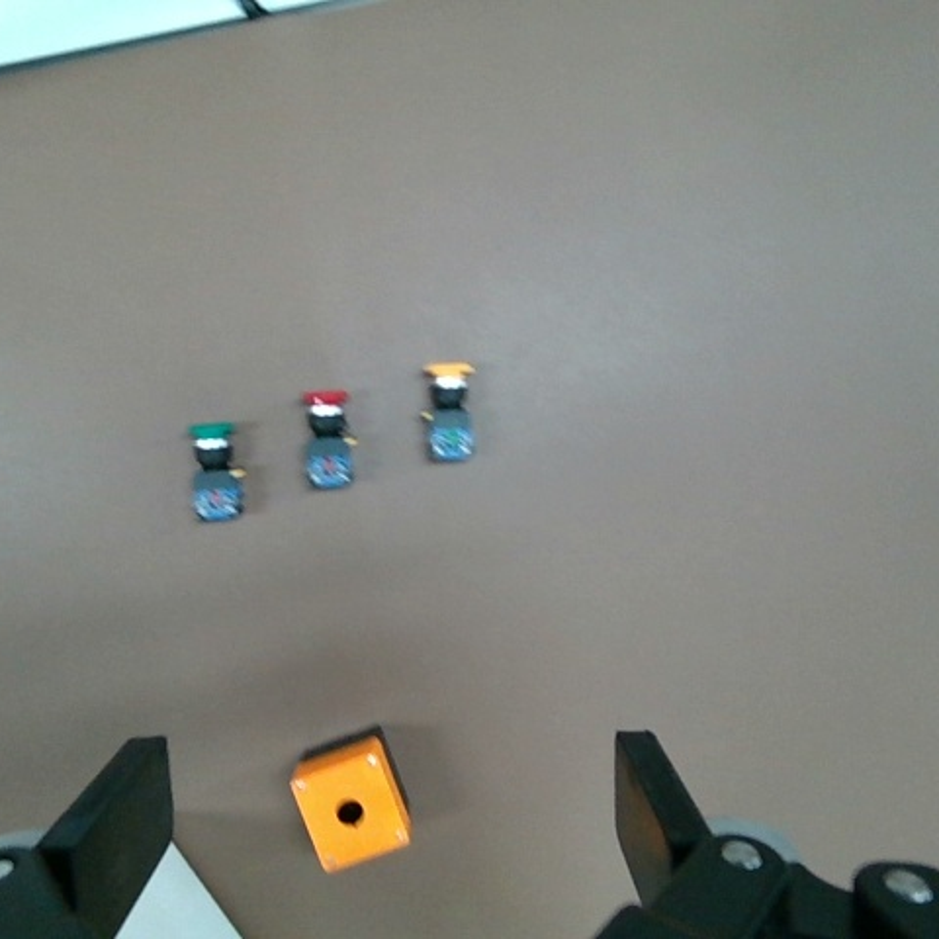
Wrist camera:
Q: Depth reading at the orange box (centimetres)? Roughly is fine. Answer in JSON.
A: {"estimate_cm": 59}
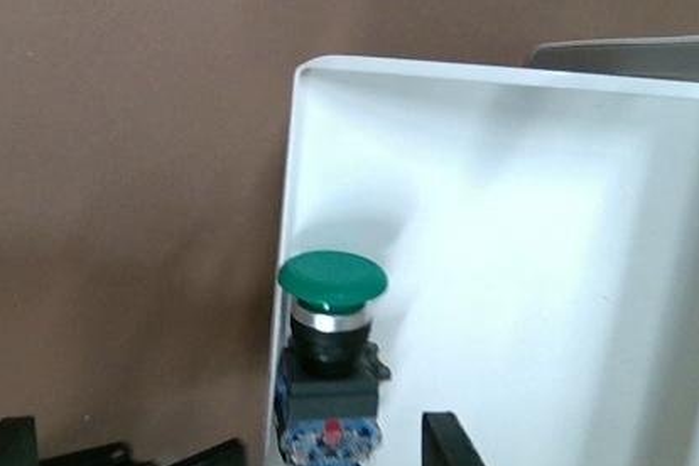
Q: Depth reading at the green button (centimetres)? Roughly is fine. Answer in JSON.
A: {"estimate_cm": 22}
